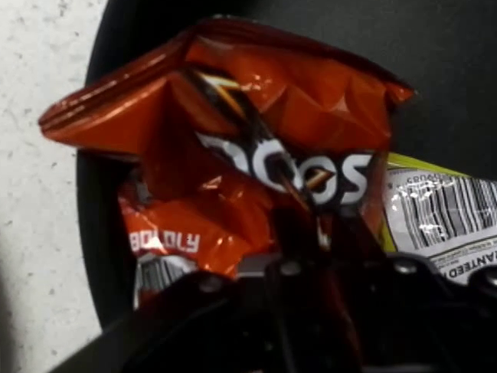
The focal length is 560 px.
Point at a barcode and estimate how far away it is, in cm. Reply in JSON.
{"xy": [456, 207], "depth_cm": 17.9}
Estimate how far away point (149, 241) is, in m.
0.159
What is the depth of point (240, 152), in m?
0.159
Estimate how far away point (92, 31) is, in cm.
21.8
